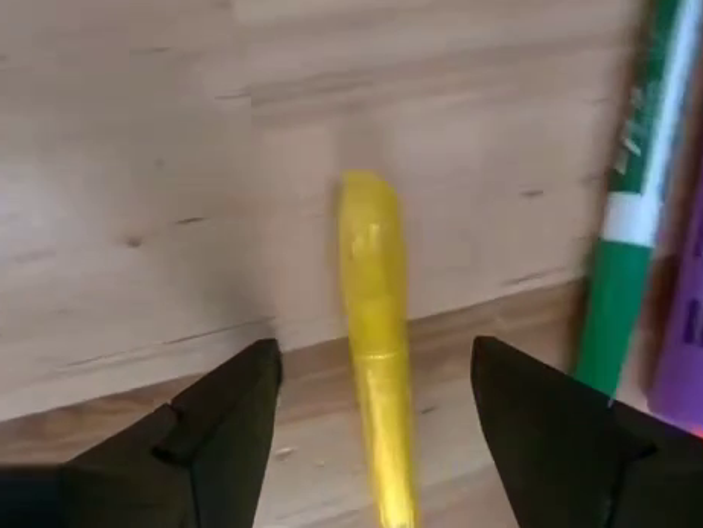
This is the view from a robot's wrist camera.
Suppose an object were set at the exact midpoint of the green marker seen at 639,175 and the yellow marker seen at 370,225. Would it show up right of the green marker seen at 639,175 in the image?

no

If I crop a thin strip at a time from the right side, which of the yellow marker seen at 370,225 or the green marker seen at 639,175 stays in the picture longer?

the yellow marker

